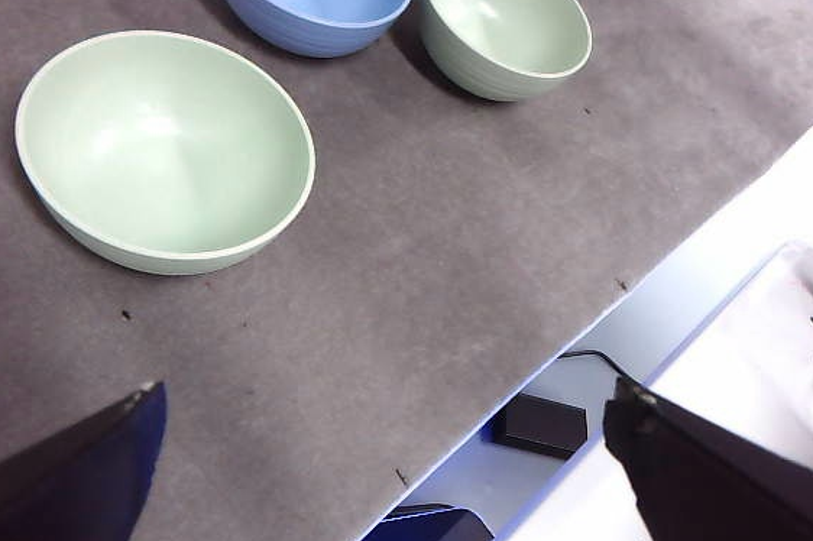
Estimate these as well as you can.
Operator: If a hand at the photo's centre reaches for the pale green bowl at (162, 145), does it go left or right? Format: JSON
Robot: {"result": "left"}
Operator: From the viewpoint of someone looking back toward the camera, is the pale green bowl at (162, 145) on their right or left? Format: JSON
Robot: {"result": "right"}
